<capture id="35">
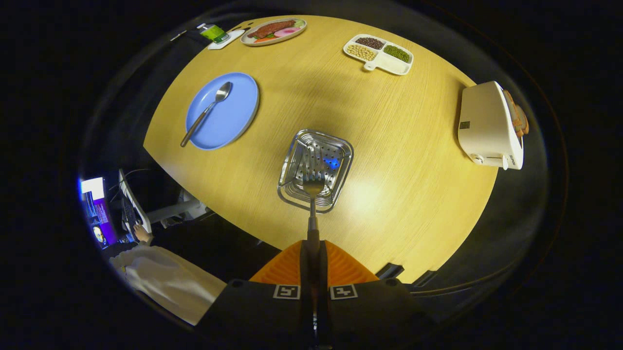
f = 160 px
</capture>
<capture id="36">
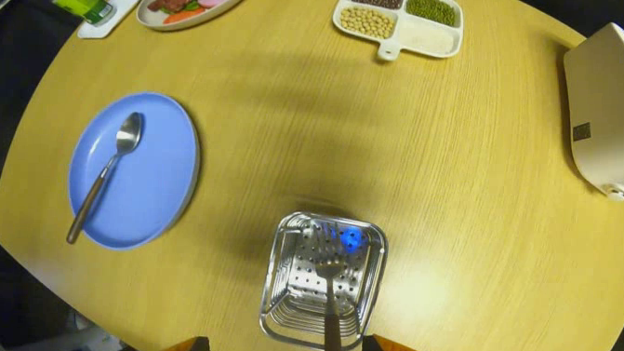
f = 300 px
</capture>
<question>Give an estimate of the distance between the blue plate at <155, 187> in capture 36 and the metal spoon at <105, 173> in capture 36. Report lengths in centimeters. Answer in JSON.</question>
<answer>{"answer_cm": 7.9}</answer>
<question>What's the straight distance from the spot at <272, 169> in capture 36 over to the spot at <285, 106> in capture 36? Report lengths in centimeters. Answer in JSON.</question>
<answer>{"answer_cm": 8.3}</answer>
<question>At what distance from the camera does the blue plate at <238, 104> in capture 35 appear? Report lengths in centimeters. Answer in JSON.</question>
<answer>{"answer_cm": 27.8}</answer>
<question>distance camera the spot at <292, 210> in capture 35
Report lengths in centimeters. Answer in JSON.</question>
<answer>{"answer_cm": 30.3}</answer>
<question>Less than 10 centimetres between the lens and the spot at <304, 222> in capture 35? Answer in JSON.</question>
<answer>{"answer": false}</answer>
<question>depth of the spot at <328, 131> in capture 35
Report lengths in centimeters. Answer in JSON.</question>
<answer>{"answer_cm": 27.5}</answer>
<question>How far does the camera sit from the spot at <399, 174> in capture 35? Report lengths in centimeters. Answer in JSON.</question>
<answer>{"answer_cm": 27.1}</answer>
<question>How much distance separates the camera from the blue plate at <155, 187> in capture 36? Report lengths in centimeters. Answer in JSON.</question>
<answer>{"answer_cm": 31.7}</answer>
